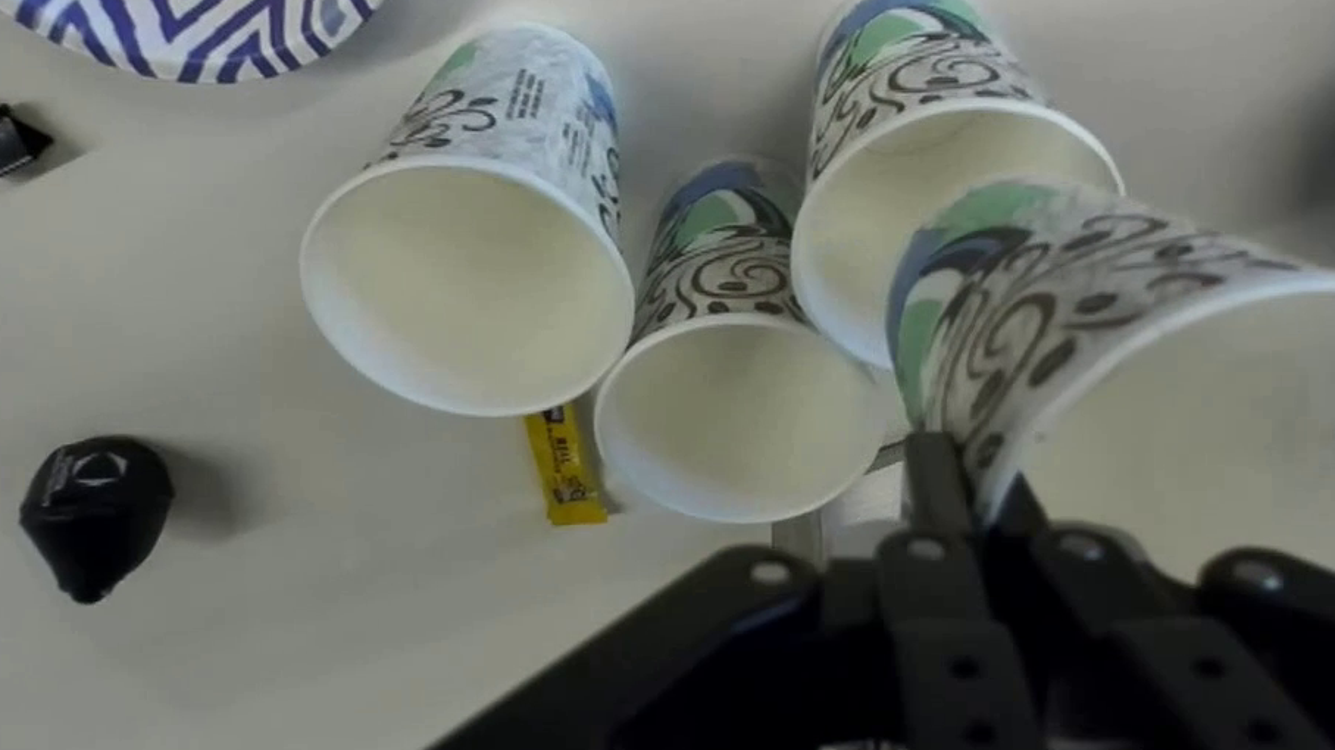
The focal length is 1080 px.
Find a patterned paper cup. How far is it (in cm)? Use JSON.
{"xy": [463, 269], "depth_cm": 31.1}
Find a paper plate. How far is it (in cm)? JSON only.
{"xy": [202, 5], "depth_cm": 33.5}
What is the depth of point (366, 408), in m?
0.481
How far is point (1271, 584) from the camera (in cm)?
11.8
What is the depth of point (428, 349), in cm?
31.9
